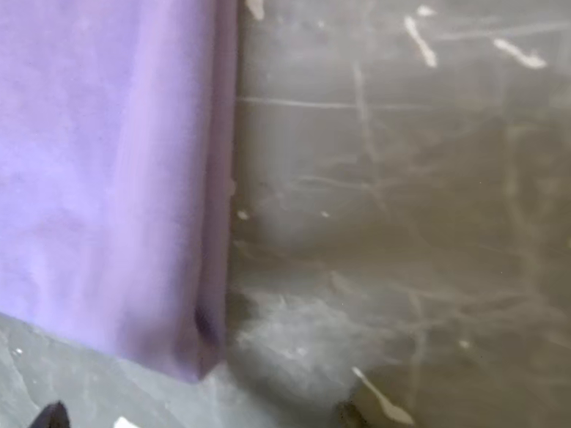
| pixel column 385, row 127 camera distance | 96 mm |
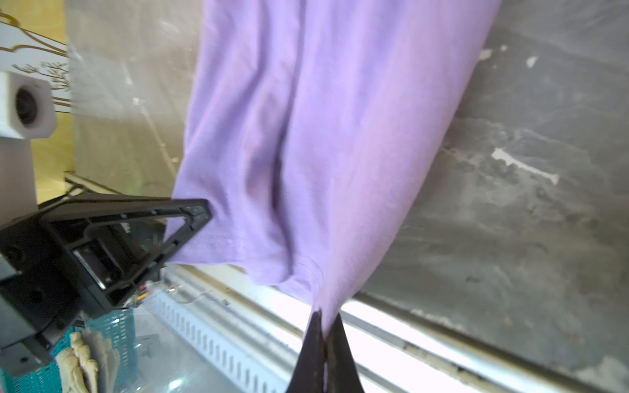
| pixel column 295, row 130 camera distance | 138 mm |
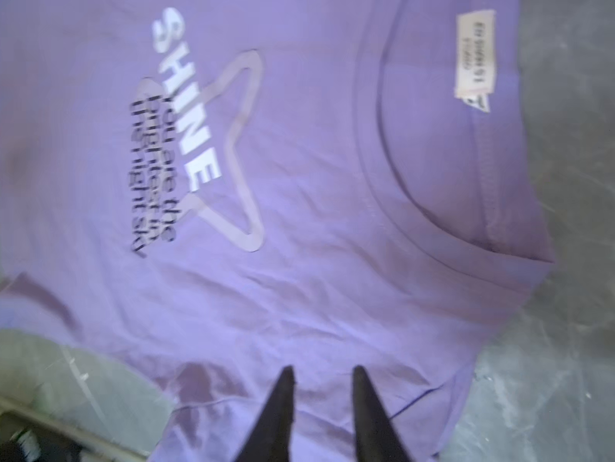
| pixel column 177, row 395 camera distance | 230 mm |
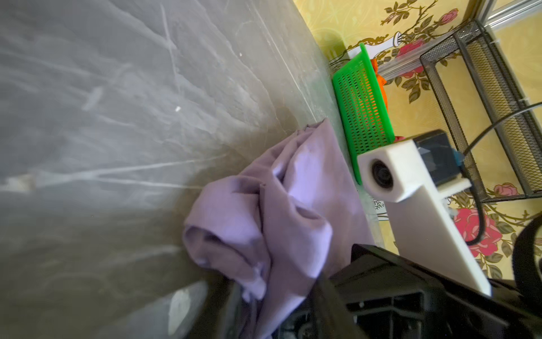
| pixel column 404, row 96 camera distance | 672 mm |
